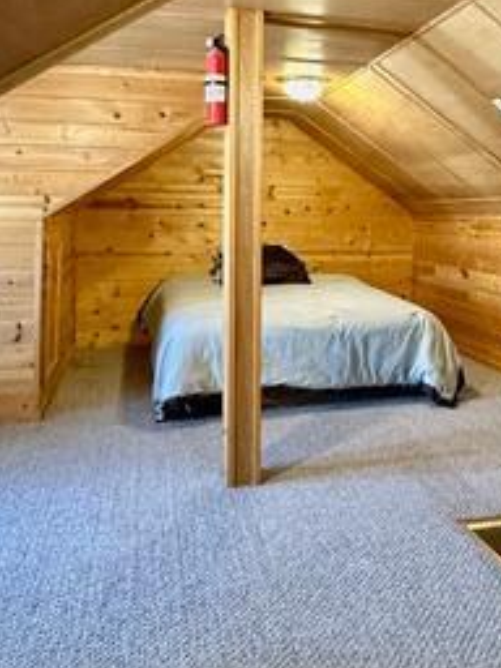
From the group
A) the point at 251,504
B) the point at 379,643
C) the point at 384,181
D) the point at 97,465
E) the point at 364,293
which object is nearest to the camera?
the point at 379,643

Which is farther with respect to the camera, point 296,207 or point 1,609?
point 296,207

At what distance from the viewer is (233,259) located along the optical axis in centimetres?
291

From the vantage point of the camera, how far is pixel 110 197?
19.4ft

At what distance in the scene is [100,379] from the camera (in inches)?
196

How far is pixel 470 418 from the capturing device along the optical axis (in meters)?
3.81

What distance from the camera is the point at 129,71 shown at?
3848 millimetres

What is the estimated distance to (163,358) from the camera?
3.91 m

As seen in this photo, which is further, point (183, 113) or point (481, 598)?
point (183, 113)

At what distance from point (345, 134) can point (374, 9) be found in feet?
8.31

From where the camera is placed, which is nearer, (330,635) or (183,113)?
(330,635)

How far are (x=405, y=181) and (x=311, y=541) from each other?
11.6 feet

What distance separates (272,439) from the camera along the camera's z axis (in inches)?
143

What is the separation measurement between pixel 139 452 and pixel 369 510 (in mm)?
1189

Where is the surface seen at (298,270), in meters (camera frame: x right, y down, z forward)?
(0.38, -0.50, 5.43)

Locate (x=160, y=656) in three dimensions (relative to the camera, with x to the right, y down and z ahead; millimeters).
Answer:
(-192, 748, 1983)

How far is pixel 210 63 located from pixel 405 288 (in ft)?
12.2

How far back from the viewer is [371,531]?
259cm

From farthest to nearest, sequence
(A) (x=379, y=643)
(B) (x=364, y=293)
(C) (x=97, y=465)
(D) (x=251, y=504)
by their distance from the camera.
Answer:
1. (B) (x=364, y=293)
2. (C) (x=97, y=465)
3. (D) (x=251, y=504)
4. (A) (x=379, y=643)

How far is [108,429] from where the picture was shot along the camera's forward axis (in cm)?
389

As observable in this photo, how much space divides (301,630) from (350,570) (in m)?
0.34

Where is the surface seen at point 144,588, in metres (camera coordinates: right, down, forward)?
(-0.27, 0.69, 2.32)

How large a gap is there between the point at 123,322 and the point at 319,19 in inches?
139
